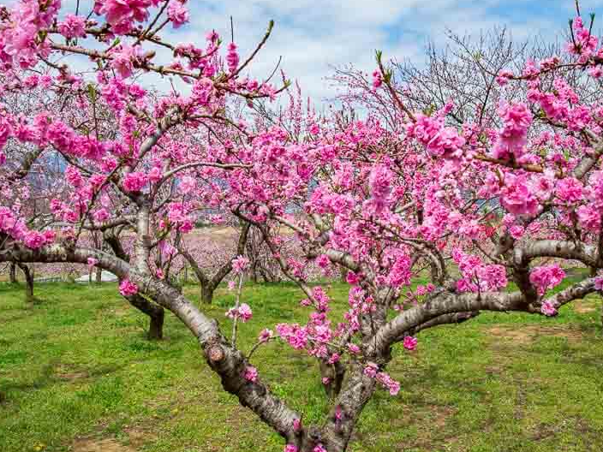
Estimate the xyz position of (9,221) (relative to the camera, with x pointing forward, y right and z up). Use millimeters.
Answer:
(4565, -2683, 48)

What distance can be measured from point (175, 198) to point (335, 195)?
7351mm

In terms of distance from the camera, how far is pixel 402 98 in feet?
50.5

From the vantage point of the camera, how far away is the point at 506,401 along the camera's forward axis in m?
8.03

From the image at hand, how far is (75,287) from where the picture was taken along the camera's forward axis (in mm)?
21304

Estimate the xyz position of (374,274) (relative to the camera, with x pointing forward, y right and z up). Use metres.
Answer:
(5.98, 0.86, -0.56)

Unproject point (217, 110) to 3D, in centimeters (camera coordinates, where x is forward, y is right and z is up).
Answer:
(536, -91, 126)

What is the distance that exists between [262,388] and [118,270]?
5.54 feet

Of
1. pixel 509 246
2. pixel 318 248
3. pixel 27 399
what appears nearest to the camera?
pixel 509 246

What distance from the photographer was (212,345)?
13.1 feet

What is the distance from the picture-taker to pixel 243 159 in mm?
6306

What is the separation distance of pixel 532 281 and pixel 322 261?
3346mm

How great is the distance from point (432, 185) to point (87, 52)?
3.03m

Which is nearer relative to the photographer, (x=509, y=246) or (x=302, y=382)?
(x=509, y=246)

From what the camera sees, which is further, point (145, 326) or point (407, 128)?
point (145, 326)

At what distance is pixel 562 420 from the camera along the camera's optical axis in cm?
733

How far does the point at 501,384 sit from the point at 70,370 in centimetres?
785

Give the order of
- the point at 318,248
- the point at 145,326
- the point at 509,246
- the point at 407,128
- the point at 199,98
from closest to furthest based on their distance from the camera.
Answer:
the point at 407,128 → the point at 509,246 → the point at 199,98 → the point at 318,248 → the point at 145,326

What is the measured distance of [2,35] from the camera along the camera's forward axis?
2615mm

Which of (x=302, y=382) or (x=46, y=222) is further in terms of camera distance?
(x=302, y=382)

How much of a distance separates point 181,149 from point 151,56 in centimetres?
526

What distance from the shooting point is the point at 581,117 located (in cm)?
548

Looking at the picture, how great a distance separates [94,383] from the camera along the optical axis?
28.9ft
